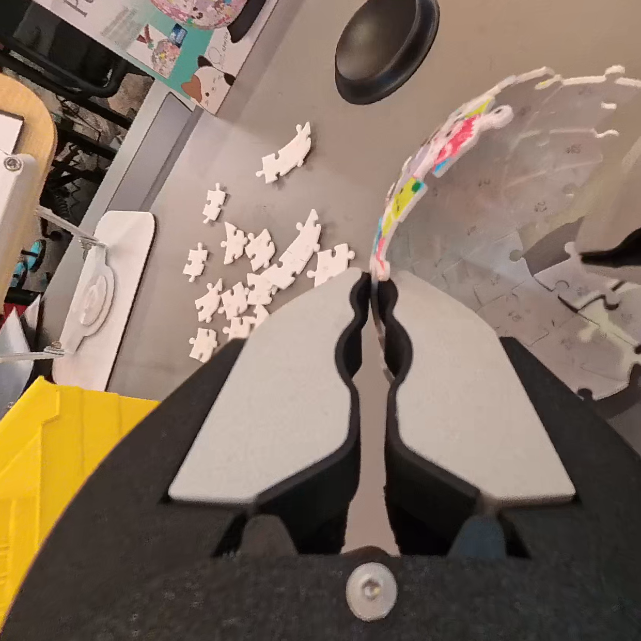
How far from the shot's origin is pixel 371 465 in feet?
0.772

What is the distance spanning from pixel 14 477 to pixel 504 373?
458mm

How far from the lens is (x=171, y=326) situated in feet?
1.383

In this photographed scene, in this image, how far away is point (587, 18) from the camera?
0.632ft

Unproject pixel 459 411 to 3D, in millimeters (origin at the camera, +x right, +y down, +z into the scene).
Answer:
(26, 17, 75)

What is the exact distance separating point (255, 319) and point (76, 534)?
0.267 m

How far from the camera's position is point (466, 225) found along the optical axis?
0.176 metres

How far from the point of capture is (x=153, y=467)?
0.073m

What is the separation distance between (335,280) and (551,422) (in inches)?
2.60

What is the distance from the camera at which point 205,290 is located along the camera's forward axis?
39.3 cm

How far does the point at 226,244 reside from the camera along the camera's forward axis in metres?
0.379

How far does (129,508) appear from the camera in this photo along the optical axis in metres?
0.067

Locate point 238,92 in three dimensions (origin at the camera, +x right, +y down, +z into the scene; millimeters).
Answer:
(-79, -232, 428)

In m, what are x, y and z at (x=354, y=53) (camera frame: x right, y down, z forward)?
(0.026, -0.195, 0.294)

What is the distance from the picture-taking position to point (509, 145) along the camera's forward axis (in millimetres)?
152
